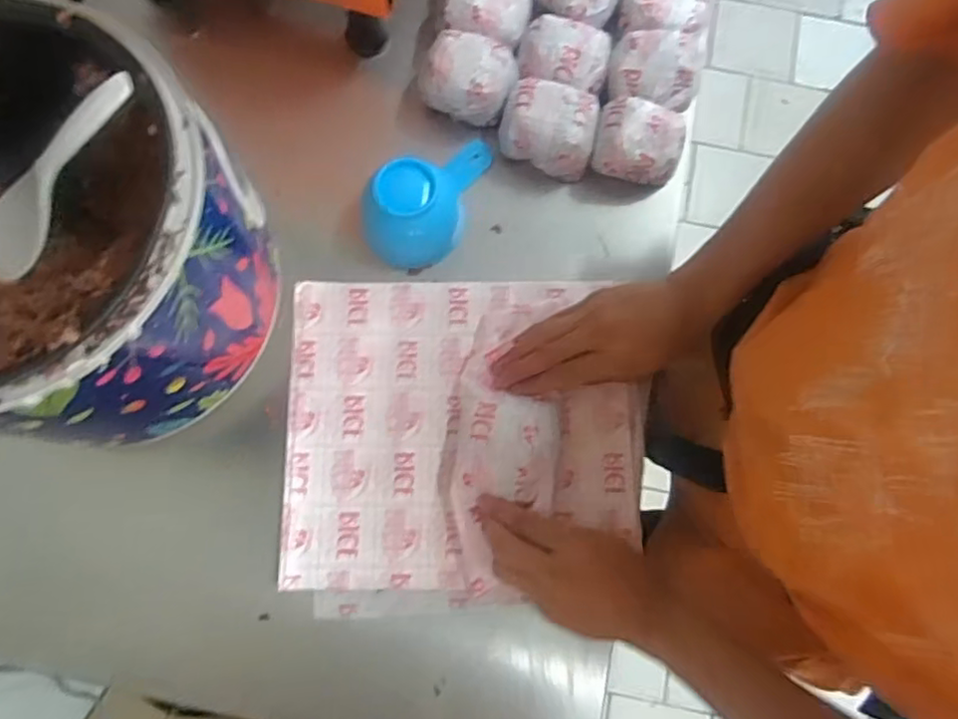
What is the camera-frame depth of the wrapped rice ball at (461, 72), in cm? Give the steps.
Edges: (424, 56), (508, 95)
Real size across the line of sight ~ 8.1 cm
Size in pixels = sqrt((508 - 424)**2 + (95 - 56)**2) = 93 px
Focal length ~ 650 px
Depth = focal length * real size / size in pixels = 650 * 8.1 / 93 = 56.6 cm
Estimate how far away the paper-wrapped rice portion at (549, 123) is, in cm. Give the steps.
Edges: (502, 115), (593, 143)
Real size across the line of sight ~ 8.3 cm
Size in pixels = sqrt((593 - 502)**2 + (143 - 115)**2) = 95 px
Depth = focal length * real size / size in pixels = 650 * 8.3 / 95 = 56.8 cm
